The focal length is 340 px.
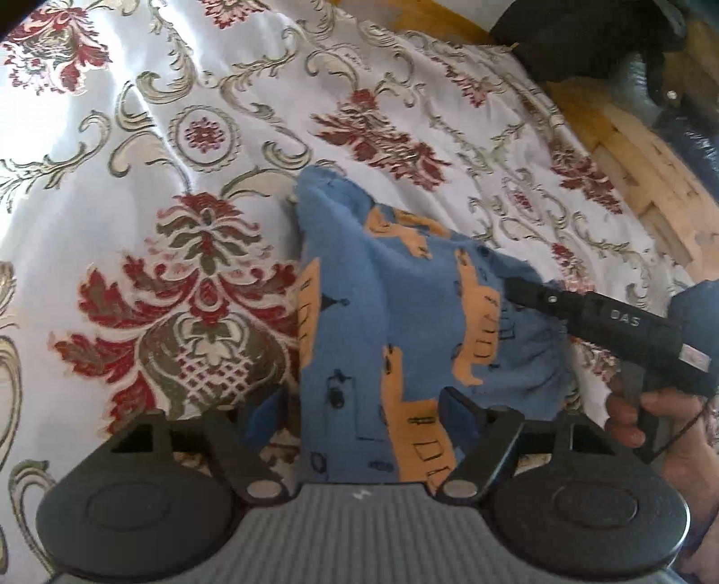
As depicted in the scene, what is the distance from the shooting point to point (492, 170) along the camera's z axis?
1.334 ft

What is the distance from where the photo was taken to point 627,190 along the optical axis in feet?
1.61

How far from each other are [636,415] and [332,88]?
0.46 m

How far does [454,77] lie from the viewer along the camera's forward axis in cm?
39.7

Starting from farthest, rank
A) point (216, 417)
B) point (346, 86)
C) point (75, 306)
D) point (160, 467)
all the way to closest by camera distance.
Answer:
1. point (346, 86)
2. point (75, 306)
3. point (216, 417)
4. point (160, 467)

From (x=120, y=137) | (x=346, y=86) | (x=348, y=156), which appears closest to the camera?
(x=120, y=137)

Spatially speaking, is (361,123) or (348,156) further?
(361,123)

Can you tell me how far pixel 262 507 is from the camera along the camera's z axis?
53mm

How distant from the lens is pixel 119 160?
16.7 cm

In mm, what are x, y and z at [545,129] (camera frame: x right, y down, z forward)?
(333, -332, 474)

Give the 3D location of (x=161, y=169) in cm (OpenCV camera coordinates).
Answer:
(-13.5, -9.6, 18.1)

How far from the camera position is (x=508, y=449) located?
2.95 inches

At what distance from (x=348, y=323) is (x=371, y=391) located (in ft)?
0.10

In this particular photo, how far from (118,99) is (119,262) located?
15.0cm

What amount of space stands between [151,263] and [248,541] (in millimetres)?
164

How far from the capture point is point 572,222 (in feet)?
1.34

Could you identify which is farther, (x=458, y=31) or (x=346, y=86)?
(x=458, y=31)

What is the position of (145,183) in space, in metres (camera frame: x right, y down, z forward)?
(-0.141, -0.083, 0.172)

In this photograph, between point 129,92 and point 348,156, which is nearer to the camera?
point 129,92

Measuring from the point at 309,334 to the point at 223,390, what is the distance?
1.90 inches

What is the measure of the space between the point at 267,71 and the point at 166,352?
1.100 feet

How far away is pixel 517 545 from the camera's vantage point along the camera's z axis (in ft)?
0.13

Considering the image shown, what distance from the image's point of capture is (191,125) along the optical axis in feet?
0.74
